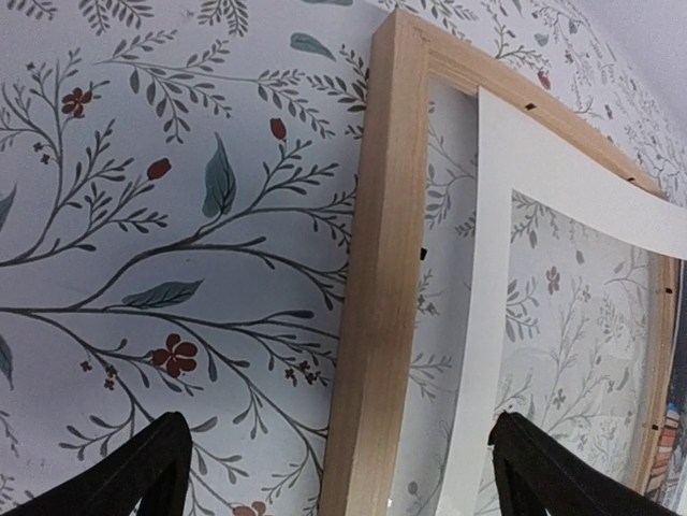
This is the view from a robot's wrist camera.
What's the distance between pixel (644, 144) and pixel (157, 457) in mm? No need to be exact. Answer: 494 mm
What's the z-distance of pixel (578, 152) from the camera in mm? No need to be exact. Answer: 202 mm
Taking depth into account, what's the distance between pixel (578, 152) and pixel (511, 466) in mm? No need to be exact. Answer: 207 mm
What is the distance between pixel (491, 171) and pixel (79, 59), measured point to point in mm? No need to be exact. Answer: 198 mm
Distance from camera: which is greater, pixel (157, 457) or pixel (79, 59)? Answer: pixel (79, 59)
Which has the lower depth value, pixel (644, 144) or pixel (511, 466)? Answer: pixel (511, 466)
